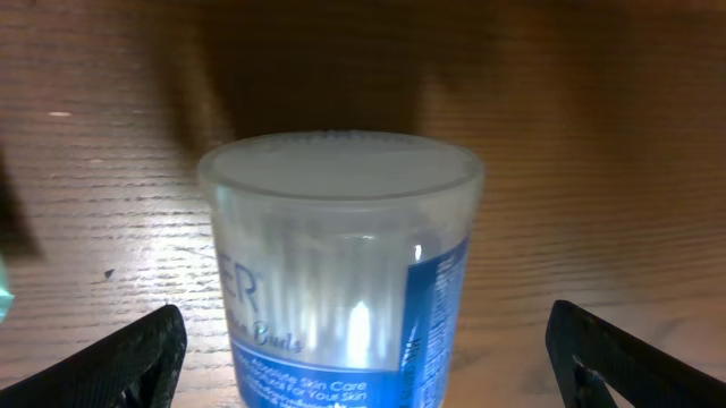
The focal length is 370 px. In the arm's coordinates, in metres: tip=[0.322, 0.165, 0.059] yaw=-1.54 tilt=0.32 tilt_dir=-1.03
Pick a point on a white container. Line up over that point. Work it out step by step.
White container: at (369, 281)
Going straight down, the gripper lands at: (358, 336)
Offset right in the image ≈ 0.002 m
Offset up in the image ≈ 0.015 m
Image right, in the arm's axes = (cos(yaw), sin(yaw)) = (cos(-1.54), sin(-1.54)) = (0.031, -1.000)
Image up, in the arm's axes = (-sin(yaw), cos(yaw)) = (1.000, 0.031)
Move = offset right · image right + offset up · image up = 0.002 · (0.031, -1.000) + 0.015 · (1.000, 0.031) = (0.015, -0.002) m
New position = tip + move = (0.322, 0.165) + (0.015, -0.002) = (0.337, 0.163) m
Length of the move = √(0.015² + (-0.002)²) = 0.015 m
Lined up before the move (within 0.02 m)? 0.015 < 0.02, so yes
